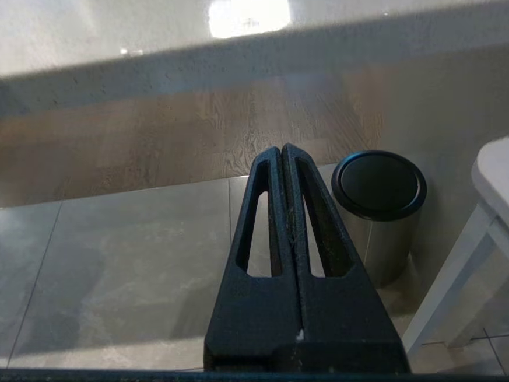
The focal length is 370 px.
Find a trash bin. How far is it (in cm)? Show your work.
Pixel: (378, 184)
Edges: (361, 151), (408, 253)
Size in the image = √((408 - 361)² + (253 - 151)²) = 112 px
Actual size ≈ 27.3 cm
Depth = focal length × actual size / size in the image = 370 × 27.3 / 112 = 90.2 cm
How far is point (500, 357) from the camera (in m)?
0.83
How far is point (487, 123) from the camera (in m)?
0.59
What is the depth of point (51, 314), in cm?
102.5
